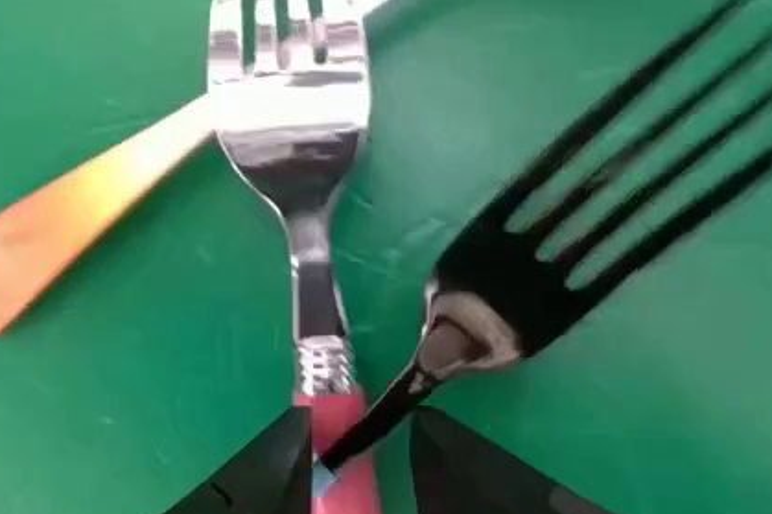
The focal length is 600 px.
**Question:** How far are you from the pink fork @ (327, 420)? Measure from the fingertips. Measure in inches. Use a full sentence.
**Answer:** The gap from the gripper tips to the pink fork @ (327, 420) is around 0.3 in.

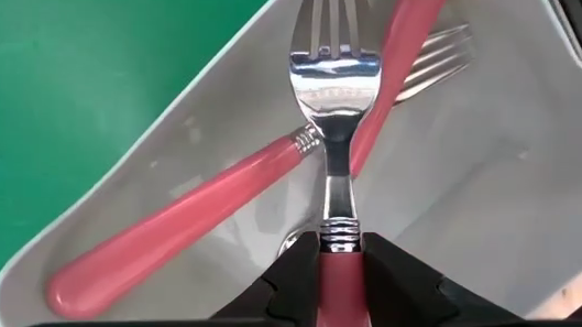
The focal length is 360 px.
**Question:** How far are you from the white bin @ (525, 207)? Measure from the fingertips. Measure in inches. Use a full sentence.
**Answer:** The gap from the gripper tips to the white bin @ (525, 207) is around 5.1 in.

